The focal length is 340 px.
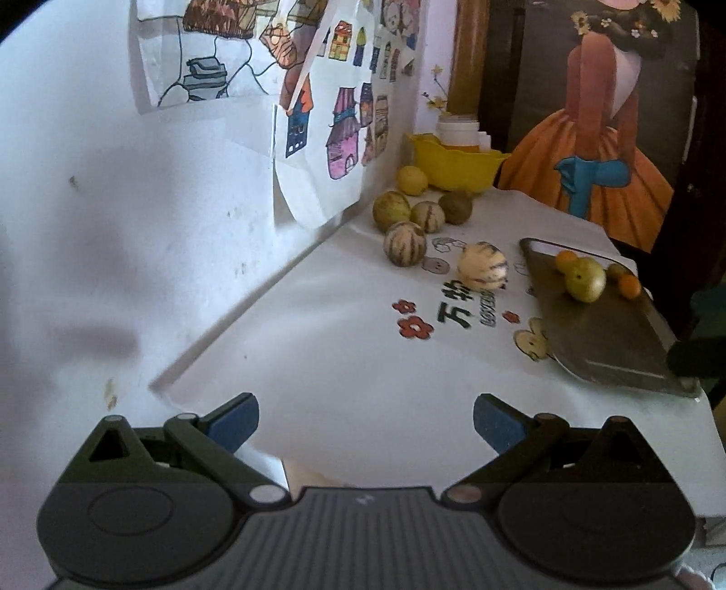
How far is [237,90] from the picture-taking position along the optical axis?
18.3 centimetres

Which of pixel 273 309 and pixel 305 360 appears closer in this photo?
pixel 305 360

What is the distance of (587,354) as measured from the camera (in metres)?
0.28

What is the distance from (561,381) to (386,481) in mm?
169

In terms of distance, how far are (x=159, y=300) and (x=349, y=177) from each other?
29.0cm

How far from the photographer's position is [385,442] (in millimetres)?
194

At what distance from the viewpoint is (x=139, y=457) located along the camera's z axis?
60 mm

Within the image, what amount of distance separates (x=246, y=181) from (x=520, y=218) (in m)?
0.51

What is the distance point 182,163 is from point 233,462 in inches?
7.00

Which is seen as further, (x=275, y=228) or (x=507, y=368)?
(x=275, y=228)

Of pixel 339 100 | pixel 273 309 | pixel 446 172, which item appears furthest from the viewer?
pixel 446 172

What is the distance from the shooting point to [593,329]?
31.0 centimetres

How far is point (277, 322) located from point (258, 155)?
135mm

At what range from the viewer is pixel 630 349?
28.4 cm

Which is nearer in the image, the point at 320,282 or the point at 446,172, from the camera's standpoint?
the point at 320,282

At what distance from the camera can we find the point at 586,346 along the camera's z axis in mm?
286

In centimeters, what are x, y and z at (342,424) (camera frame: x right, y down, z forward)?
(-1.5, 6.8, 20.1)

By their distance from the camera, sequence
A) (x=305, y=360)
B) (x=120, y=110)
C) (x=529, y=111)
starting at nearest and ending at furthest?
(x=120, y=110) → (x=305, y=360) → (x=529, y=111)

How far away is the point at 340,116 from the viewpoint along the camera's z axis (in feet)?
1.07

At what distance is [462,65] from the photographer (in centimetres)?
58.5

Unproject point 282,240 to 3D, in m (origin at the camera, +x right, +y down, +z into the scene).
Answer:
(-0.081, -0.071, 0.313)

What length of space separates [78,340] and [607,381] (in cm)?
37.2

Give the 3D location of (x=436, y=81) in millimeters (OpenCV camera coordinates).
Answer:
(160, -525, 615)
